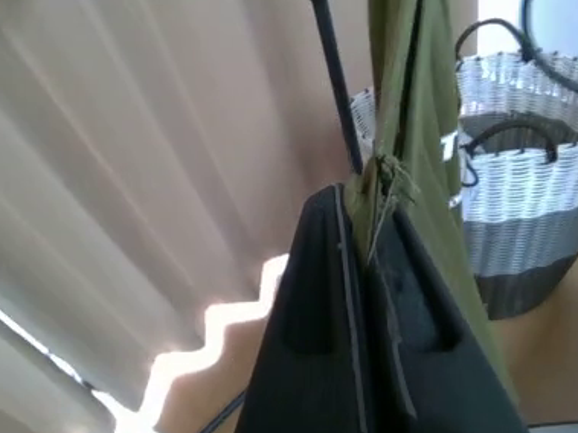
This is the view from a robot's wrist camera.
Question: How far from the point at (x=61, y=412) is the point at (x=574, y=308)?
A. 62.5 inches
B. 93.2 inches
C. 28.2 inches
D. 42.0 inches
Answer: D.

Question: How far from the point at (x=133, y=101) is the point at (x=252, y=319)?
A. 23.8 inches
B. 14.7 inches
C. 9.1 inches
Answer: A.

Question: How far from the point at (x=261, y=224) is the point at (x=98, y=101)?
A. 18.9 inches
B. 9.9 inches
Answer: A.

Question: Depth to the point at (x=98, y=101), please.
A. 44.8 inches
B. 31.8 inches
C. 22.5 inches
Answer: B.

